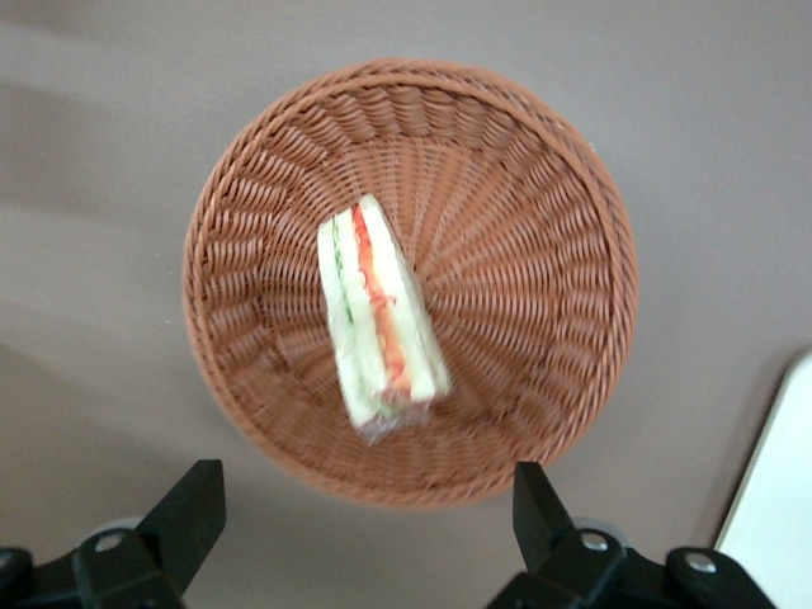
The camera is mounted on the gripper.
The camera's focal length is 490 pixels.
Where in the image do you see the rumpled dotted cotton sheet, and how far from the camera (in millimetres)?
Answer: The camera can't see the rumpled dotted cotton sheet from here.
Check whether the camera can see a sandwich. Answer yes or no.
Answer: yes
